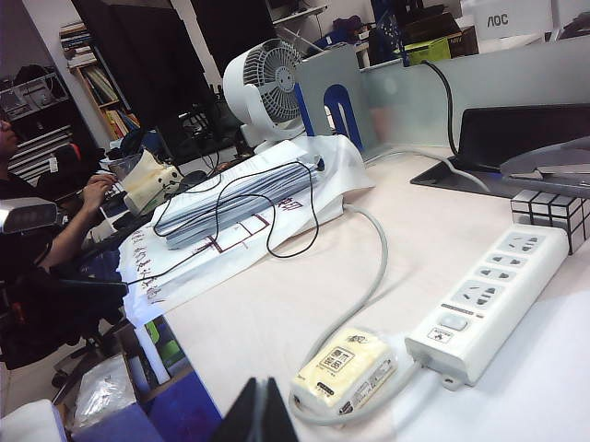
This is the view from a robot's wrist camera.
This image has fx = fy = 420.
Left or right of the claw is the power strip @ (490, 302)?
right
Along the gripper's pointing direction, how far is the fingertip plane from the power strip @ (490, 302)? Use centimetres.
20.4 cm
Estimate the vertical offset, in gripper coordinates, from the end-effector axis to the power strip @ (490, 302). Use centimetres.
down by 16.0 cm
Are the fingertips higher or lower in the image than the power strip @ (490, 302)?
lower
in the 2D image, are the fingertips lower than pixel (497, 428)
no
